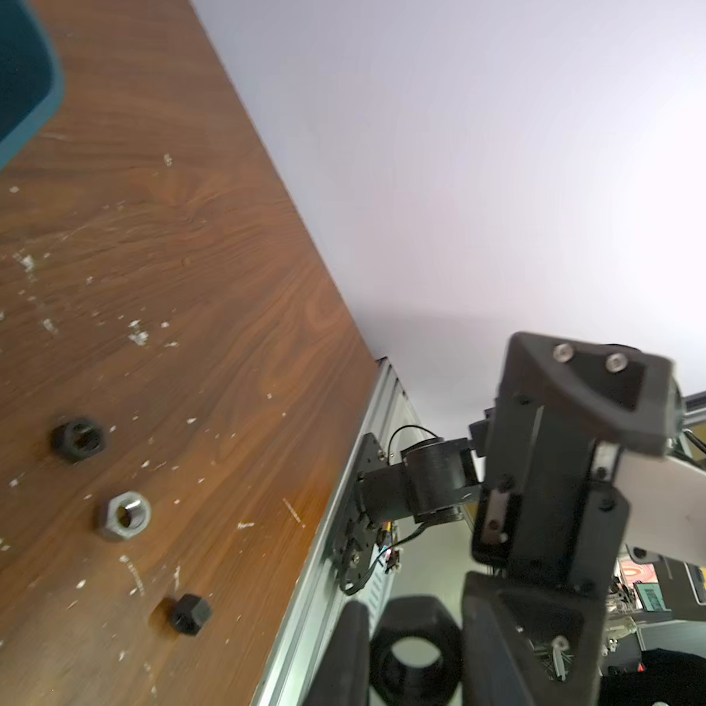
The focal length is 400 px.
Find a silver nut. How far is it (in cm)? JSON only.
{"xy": [125, 516], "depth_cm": 23.6}
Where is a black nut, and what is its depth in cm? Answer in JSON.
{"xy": [414, 656], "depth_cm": 8.4}
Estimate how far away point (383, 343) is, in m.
0.689
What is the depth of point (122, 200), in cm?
30.6
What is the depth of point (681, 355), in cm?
63.5
